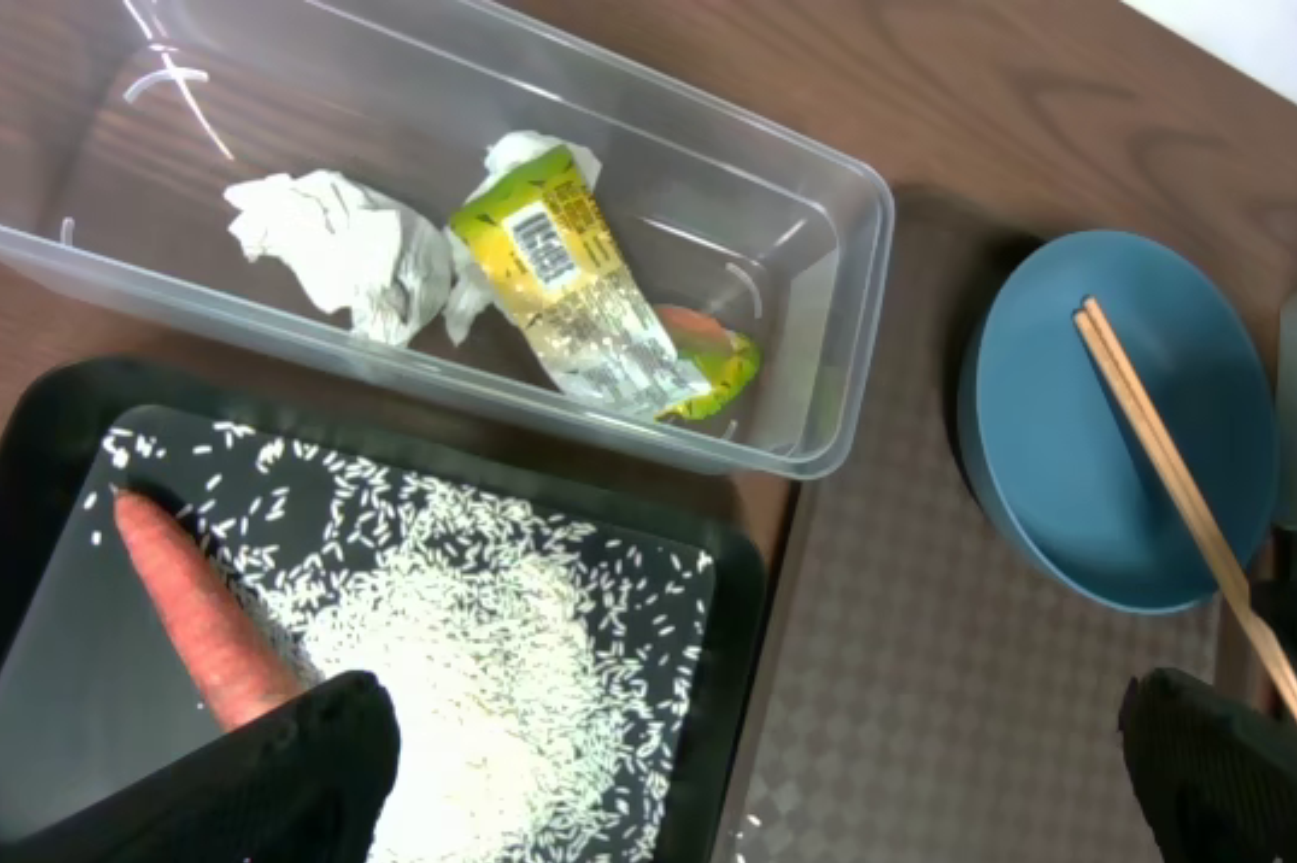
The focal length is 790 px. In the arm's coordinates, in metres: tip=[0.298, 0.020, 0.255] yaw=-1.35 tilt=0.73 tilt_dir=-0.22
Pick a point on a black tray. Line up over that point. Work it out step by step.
Black tray: pixel (51, 606)
Going straight down, the gripper lands at: (535, 620)
Offset right in the picture ≈ -0.171 m
Offset up in the picture ≈ 0.006 m
Picture right, in the arm's axes = (cos(yaw), sin(yaw)) = (cos(-1.35), sin(-1.35)) = (0.219, -0.976)
Picture up, in the arm's axes = (-sin(yaw), cos(yaw)) = (0.976, 0.219)
Move = offset right × picture right + offset up × picture up = -0.171 × (0.219, -0.976) + 0.006 × (0.976, 0.219) = (-0.032, 0.168) m
Goal = tip + move = (0.298, 0.020) + (-0.032, 0.168) = (0.266, 0.188) m
Distance to move = √((-0.032)² + 0.168²) = 0.171 m
Lined up before moving (within 0.02 m)? 0.171 ≥ 0.02, so no
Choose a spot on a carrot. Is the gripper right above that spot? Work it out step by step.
Carrot: pixel (198, 613)
Going straight down, the gripper lands at: (535, 620)
Offset right in the picture ≈ -0.121 m
Offset up in the picture ≈ 0.004 m
Picture right, in the arm's axes = (cos(yaw), sin(yaw)) = (cos(-1.35), sin(-1.35)) = (0.219, -0.976)
Picture up, in the arm's axes = (-sin(yaw), cos(yaw)) = (0.976, 0.219)
Move = offset right × picture right + offset up × picture up = -0.121 × (0.219, -0.976) + 0.004 × (0.976, 0.219) = (-0.023, 0.119) m
Goal = tip + move = (0.298, 0.020) + (-0.023, 0.119) = (0.275, 0.139) m
Distance to move = √((-0.023)² + 0.119²) = 0.121 m
Lined up (within 0.02 m)? 0.121 ≥ 0.02, so no
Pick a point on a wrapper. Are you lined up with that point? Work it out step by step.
Wrapper: pixel (570, 278)
Going straight down, the gripper lands at: (535, 620)
Offset right in the picture ≈ 0.001 m
Offset up in the picture ≈ 0.136 m
Picture right, in the arm's axes = (cos(yaw), sin(yaw)) = (cos(-1.35), sin(-1.35)) = (0.219, -0.976)
Picture up, in the arm's axes = (-sin(yaw), cos(yaw)) = (0.976, 0.219)
Move = offset right × picture right + offset up × picture up = 0.001 × (0.219, -0.976) + 0.136 × (0.976, 0.219) = (0.133, 0.029) m
Goal = tip + move = (0.298, 0.020) + (0.133, 0.029) = (0.431, 0.049) m
Distance to move = √(0.133² + 0.029²) = 0.136 m
Lined up (within 0.02 m)? 0.136 ≥ 0.02, so no
